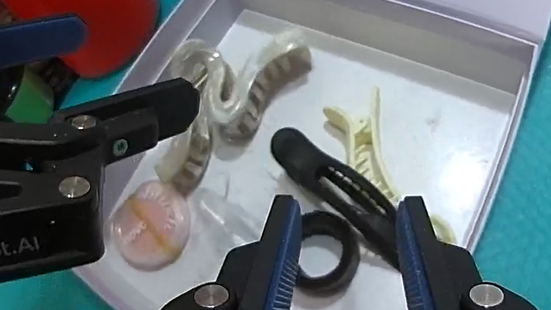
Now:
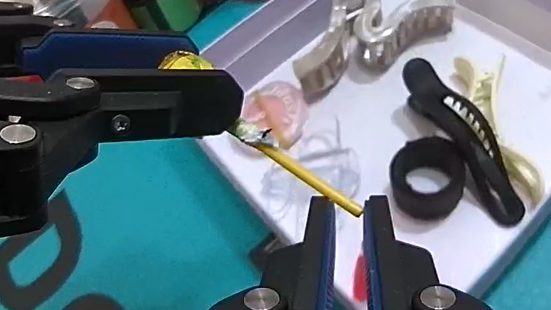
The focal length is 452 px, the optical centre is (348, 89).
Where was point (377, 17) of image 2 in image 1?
[225, 86]
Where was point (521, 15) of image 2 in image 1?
[387, 35]
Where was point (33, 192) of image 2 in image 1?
on the gripper
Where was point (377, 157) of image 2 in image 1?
hidden
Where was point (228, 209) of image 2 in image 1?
out of view
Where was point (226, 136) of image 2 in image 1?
[118, 252]
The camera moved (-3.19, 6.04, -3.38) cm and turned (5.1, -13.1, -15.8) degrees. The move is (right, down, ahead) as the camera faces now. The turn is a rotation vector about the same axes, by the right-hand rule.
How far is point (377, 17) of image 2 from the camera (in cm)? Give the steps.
Match in image 1: (225, 86)
Lens distortion: small
Without the rotation = (225, 86) rotated by (-5.1, 13.1, 15.8) degrees = (330, 107)
Shift in y = 107 - 17 = 90 px
Pixels from centre = 107 - 89 = 18 px
Depth = (focal length × move down - pixels from centre × move ahead) / shift = (452 × 6.04 - 18 × (-3.38)) / 90 = (2730.08 - (-60.84)) / 90 = 2790.92 / 90 = 31.0 cm
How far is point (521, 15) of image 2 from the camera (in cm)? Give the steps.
Match in image 1: (387, 35)
Lens distortion: too large to triangulate
Depth ≈ 30.8 cm
